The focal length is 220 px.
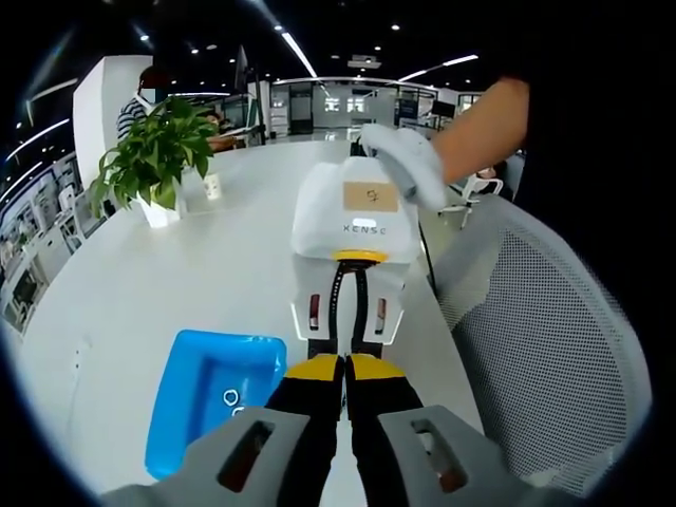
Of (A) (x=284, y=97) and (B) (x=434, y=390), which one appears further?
(A) (x=284, y=97)

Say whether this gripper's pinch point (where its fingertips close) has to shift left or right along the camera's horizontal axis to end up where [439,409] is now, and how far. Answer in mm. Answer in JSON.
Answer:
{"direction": "right", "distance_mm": 28}

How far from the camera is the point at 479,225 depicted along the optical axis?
0.856ft

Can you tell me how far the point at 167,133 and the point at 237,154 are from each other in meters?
1.024

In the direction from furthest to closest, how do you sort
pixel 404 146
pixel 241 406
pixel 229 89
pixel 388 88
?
pixel 388 88, pixel 229 89, pixel 241 406, pixel 404 146

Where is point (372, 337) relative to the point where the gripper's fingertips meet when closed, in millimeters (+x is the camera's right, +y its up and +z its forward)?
(19, -3, 39)

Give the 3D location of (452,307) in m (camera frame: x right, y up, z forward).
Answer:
(0.170, -0.082, 0.304)

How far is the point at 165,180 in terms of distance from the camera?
0.371 metres

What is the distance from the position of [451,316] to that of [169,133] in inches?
26.43

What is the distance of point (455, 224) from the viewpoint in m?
2.028

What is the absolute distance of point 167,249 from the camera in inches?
15.04

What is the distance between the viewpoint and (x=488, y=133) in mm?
179

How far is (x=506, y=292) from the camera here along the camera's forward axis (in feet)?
0.701

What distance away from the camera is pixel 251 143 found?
181.5 centimetres

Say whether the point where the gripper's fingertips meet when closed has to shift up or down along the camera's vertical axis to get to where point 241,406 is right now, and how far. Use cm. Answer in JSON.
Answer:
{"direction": "down", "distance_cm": 9.3}

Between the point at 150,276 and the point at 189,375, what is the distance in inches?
10.58

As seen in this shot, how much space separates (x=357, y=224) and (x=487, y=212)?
246 millimetres

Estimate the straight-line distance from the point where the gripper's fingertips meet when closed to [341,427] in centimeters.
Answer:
11.1

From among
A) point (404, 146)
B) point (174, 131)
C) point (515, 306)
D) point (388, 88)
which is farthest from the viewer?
point (388, 88)

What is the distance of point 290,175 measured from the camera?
2.432 feet

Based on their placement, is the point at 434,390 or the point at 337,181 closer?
the point at 337,181

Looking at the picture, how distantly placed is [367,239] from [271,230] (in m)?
0.374

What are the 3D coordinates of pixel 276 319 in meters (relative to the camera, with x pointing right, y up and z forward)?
(-0.082, -0.082, 0.264)

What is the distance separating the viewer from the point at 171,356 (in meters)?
0.153

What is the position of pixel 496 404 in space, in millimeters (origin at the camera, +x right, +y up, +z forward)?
(177, -170, 162)

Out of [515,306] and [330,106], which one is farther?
[330,106]

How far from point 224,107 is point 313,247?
630.5 cm
